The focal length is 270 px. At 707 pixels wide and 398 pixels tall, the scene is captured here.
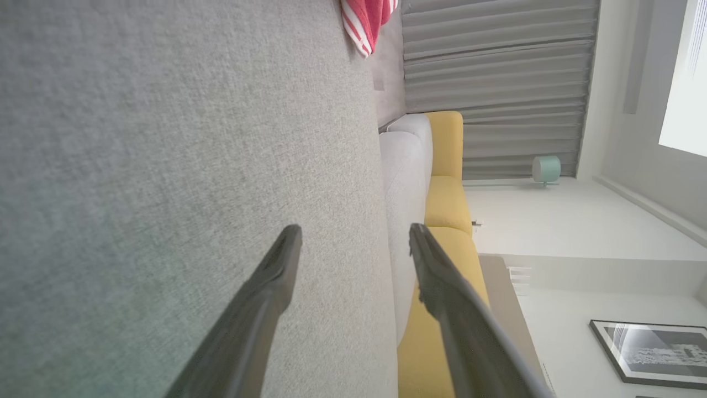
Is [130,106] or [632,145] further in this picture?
[632,145]

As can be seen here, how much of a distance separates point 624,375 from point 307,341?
190.5 centimetres

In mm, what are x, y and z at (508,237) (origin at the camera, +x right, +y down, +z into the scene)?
(1249, 219, 2146)

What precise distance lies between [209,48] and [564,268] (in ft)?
7.794

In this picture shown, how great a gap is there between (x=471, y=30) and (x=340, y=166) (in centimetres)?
378.7

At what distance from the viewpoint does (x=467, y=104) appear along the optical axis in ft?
11.111

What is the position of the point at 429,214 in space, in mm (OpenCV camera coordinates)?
(538, 25, 1913)

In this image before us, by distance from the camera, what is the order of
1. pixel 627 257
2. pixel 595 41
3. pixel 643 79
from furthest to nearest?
pixel 595 41 → pixel 643 79 → pixel 627 257

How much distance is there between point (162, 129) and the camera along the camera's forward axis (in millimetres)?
93

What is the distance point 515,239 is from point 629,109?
2201 mm

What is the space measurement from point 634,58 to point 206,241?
422.5cm

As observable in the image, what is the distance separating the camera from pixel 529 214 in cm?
250.8

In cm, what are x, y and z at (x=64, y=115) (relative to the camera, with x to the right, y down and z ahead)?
(-7.9, -2.6, 6.9)

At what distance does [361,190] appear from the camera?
0.281 m

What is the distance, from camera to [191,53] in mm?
101

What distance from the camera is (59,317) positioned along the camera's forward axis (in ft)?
0.233

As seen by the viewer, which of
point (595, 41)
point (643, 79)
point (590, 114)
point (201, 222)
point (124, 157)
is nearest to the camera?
point (124, 157)

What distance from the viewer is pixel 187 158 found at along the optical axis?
0.102 metres

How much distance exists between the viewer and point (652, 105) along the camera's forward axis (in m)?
2.424

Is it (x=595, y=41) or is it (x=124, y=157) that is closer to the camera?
(x=124, y=157)

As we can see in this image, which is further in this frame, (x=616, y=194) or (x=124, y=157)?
(x=616, y=194)

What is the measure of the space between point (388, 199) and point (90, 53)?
64.3cm

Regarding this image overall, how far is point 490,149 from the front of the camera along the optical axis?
3514 millimetres
